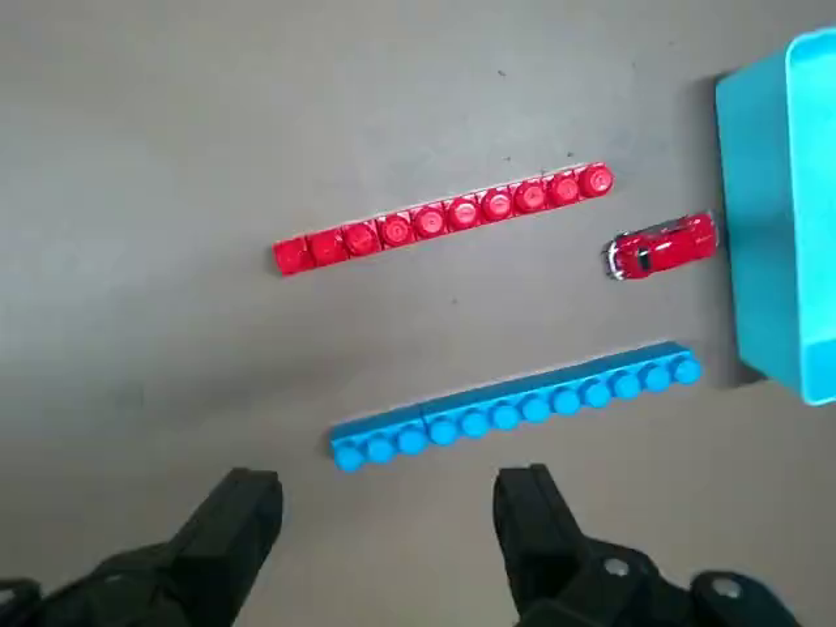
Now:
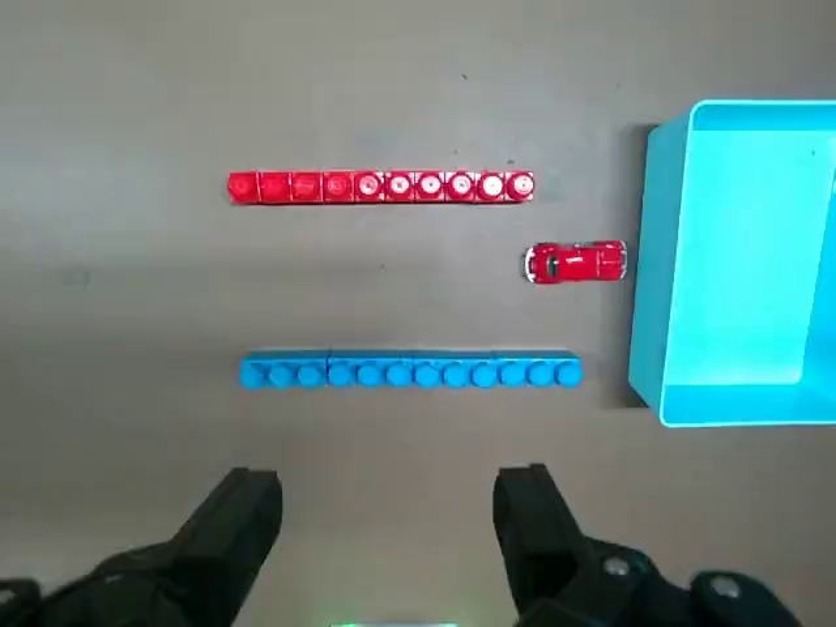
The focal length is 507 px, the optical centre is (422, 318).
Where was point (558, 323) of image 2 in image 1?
[656, 315]
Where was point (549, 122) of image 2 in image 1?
[604, 101]
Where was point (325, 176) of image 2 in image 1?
[381, 223]
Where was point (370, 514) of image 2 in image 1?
[498, 560]
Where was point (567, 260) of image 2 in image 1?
[657, 248]
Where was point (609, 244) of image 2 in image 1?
[696, 219]
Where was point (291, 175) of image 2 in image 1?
[342, 231]
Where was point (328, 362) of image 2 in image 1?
[425, 421]
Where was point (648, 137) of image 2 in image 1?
[716, 90]
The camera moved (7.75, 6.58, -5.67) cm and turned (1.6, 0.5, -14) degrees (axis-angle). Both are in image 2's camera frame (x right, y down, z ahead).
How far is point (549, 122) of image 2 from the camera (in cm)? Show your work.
Match in image 1: (604, 101)
Lens distortion: small
Without the rotation = (604, 101) rotated by (-1.6, -0.5, 14) degrees = (642, 167)
Disparity in x = 642 − 549 = 93 px
Pixels from centre = 642 − 422 = 220 px
Depth = (focal length × move right − pixels from centre × move ahead) ÷ disparity = (507 × 7.75 − 220 × (-5.67)) ÷ 93 = (3929.25 − (-1247.4)) ÷ 93 = 5176.65 ÷ 93 = 55.7 cm
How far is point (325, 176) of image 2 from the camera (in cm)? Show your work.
Match in image 1: (381, 223)
Lens distortion: small
Without the rotation = (381, 223) rotated by (-1.6, -0.5, 14) degrees = (399, 230)
Disparity in x = 399 − 325 = 74 px
Pixels from centre = 399 − 422 = -23 px
Depth = (focal length × move right − pixels from centre × move ahead) ÷ disparity = (507 × 7.75 − (-23) × (-5.67)) ÷ 74 = (3929.25 − 130.41) ÷ 74 = 3798.84 ÷ 74 = 51.3 cm
